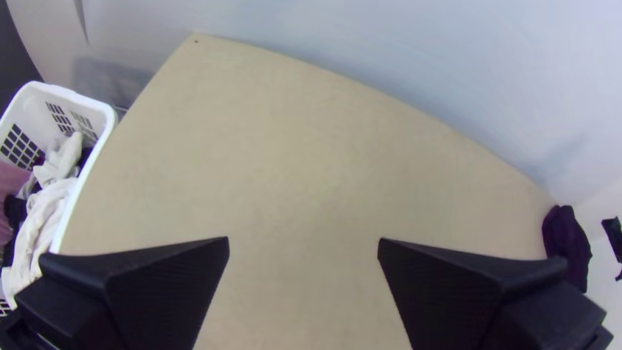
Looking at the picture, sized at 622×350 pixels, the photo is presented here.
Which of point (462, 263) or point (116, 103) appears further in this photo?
point (116, 103)

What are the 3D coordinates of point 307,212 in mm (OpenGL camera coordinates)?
(-5, -48, -328)

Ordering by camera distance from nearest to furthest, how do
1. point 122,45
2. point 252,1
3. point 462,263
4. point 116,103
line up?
point 462,263
point 252,1
point 122,45
point 116,103

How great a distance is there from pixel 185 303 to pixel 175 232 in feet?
0.795

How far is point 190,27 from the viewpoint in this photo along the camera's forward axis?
408 mm

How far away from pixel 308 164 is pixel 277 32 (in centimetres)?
25.6

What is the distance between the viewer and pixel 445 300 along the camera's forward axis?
0.061 m

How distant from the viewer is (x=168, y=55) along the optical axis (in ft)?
1.548

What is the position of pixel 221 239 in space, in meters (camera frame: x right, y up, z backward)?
(-0.036, -0.026, -0.096)

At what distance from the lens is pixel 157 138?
1.031ft

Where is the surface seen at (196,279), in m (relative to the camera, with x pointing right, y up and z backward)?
(-0.039, -0.035, -0.075)

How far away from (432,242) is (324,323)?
0.208m

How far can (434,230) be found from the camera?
37.0 centimetres

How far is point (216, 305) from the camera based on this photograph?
252 millimetres

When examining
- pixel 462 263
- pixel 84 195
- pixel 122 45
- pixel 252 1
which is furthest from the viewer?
pixel 122 45

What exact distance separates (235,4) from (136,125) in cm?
26.5

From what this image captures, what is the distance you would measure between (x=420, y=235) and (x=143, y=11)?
2.229 feet

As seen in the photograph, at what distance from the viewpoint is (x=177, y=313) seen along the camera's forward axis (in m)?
0.062

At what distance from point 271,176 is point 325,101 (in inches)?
6.63

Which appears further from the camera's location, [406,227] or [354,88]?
[354,88]

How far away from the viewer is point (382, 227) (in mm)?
347

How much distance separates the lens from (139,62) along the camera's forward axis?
496 millimetres

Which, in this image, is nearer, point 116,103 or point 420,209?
point 420,209
